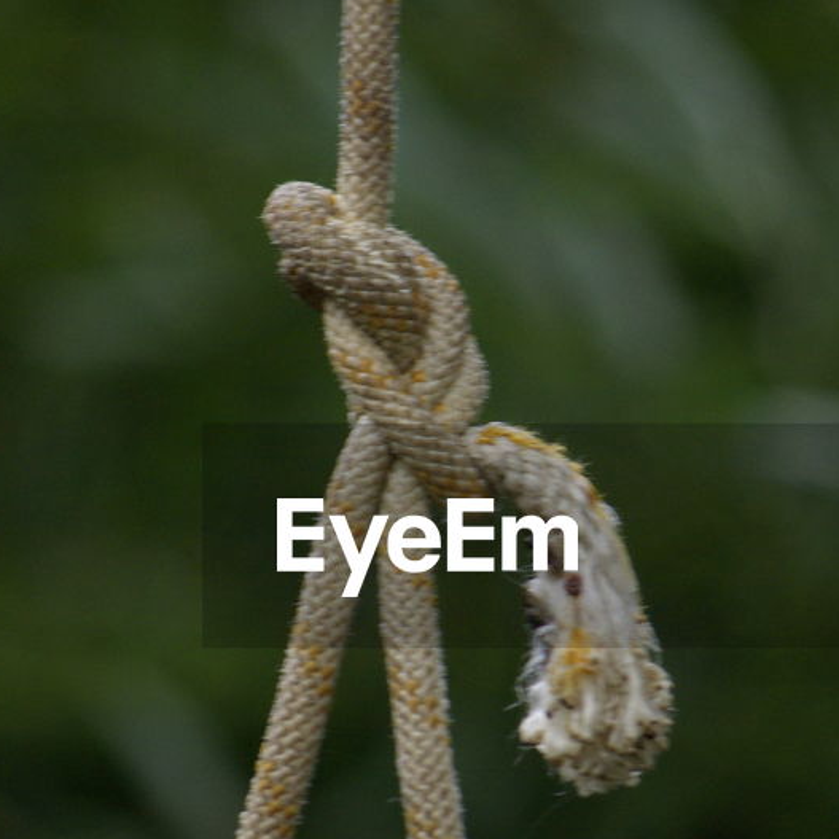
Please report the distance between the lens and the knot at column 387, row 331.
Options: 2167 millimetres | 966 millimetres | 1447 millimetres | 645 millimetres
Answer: 645 millimetres
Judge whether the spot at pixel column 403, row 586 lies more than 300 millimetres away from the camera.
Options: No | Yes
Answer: Yes
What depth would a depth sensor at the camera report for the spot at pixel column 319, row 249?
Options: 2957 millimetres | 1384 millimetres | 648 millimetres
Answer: 648 millimetres
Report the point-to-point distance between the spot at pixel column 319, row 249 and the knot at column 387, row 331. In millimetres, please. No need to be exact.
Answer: 20 millimetres
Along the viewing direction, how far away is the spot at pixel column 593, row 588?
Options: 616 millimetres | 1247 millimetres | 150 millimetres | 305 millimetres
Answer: 616 millimetres
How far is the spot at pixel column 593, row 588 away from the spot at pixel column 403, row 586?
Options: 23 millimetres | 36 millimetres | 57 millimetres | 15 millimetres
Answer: 36 millimetres
